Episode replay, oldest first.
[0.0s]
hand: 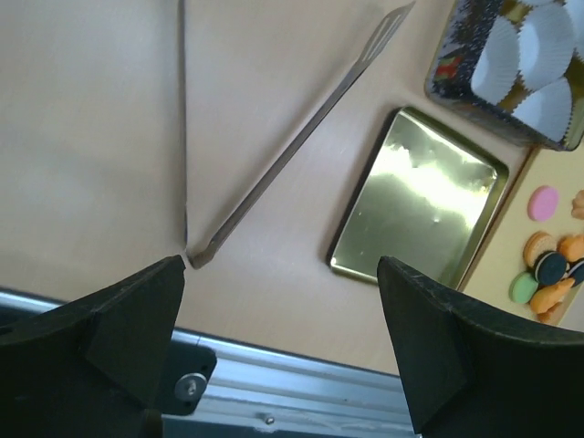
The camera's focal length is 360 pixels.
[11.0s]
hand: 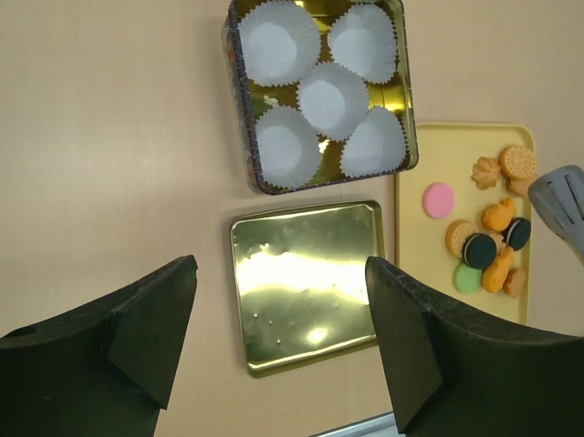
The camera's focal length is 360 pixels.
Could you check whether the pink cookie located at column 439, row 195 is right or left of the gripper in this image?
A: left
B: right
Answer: B
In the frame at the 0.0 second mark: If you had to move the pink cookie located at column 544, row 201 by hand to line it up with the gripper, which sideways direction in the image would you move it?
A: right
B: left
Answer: B
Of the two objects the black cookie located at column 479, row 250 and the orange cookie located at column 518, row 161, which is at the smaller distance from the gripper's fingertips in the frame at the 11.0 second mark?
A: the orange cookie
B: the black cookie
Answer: B
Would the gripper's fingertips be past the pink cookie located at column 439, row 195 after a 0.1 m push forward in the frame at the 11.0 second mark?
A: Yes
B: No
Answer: B
